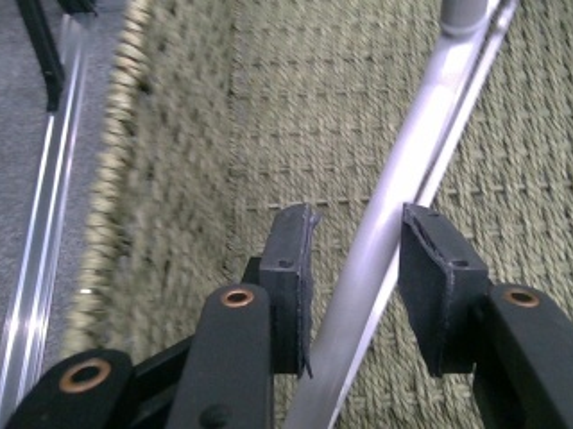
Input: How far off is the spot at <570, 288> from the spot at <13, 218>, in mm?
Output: 1058 mm.
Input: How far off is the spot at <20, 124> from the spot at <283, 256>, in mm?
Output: 1167 mm.
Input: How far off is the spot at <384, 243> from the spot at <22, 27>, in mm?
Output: 1373 mm.
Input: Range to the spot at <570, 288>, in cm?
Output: 18.5 cm.
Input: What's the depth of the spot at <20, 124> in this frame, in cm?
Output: 101.6 cm.
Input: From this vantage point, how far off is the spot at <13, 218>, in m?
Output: 0.923 m.
